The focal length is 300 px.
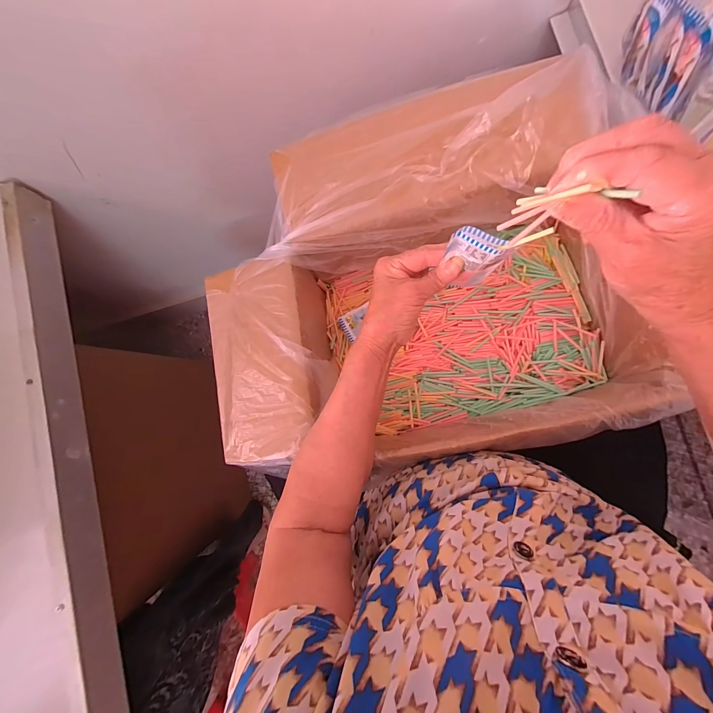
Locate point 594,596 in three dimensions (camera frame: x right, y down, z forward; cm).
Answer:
(15.9, 16.0, 20.4)

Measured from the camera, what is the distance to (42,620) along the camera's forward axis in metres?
0.499

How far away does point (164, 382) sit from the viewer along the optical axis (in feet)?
2.418

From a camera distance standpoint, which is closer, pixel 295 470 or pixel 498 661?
pixel 498 661

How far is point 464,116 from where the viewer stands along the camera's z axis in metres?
0.325

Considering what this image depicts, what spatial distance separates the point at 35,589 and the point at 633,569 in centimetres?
79.8

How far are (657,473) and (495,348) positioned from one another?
0.266 m

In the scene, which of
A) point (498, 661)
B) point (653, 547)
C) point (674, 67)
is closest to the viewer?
point (498, 661)

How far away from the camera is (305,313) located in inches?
15.40

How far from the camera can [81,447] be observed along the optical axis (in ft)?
1.422

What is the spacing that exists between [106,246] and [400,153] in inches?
24.14

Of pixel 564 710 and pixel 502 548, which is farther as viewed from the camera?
pixel 502 548

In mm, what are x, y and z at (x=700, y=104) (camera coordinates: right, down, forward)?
(339, -248, 300)

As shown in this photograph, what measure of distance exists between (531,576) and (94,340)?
71.6 cm

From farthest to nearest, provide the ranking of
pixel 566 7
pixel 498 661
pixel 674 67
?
pixel 566 7, pixel 674 67, pixel 498 661

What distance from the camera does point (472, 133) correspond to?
32.7cm

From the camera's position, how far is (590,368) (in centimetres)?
41.7

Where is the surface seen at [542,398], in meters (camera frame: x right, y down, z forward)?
(0.257, 0.059, 0.422)

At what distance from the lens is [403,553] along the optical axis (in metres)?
0.248

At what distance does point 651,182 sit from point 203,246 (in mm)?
994

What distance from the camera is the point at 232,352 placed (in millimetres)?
362

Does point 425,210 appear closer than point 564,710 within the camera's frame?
No

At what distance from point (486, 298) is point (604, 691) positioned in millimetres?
396
